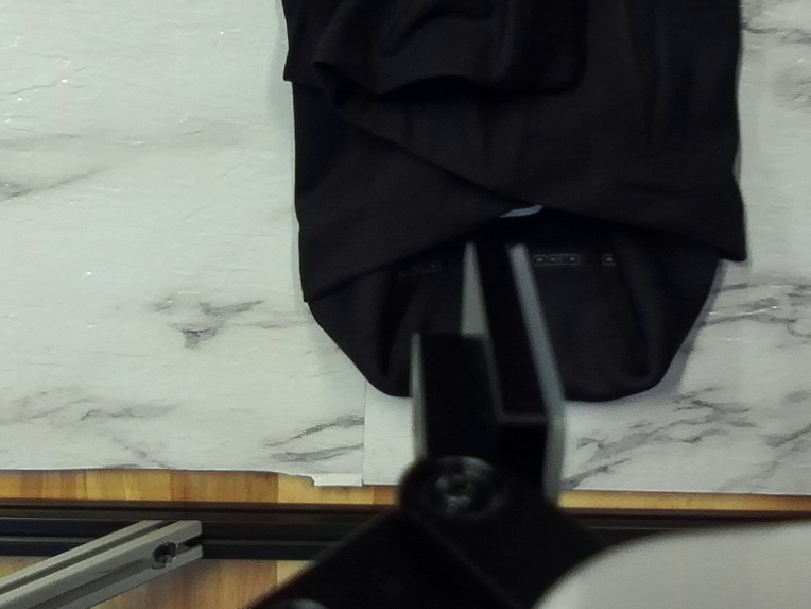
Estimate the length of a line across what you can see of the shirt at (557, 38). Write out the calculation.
Actual size ≈ 18.8 cm
Edges: (288, 52), (740, 30)
Size in pixels = √((740 − 288)² + (52 − 30)²) = 453 px
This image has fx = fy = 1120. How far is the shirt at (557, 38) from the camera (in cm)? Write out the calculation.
Depth = focal length × actual size / size in pixels = 1120 × 18.8 / 453 = 46.5 cm
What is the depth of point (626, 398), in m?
0.494
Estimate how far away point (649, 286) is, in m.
0.480
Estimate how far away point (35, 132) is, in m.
0.479
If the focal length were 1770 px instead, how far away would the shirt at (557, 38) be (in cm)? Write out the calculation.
Depth = focal length × actual size / size in pixels = 1770 × 18.8 / 453 = 73.5 cm
